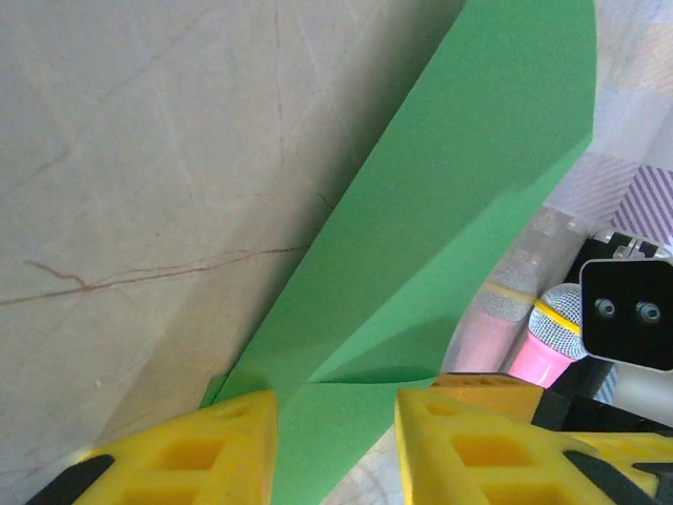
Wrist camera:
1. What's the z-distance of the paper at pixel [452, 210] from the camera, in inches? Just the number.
4.3
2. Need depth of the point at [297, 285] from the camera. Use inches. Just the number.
3.3
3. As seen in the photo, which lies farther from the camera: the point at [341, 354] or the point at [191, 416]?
point at [341, 354]
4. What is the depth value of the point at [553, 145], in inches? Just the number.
4.8
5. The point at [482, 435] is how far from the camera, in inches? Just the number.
2.8
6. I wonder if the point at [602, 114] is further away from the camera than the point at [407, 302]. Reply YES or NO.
YES
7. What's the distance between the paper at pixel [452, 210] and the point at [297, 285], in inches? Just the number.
1.9
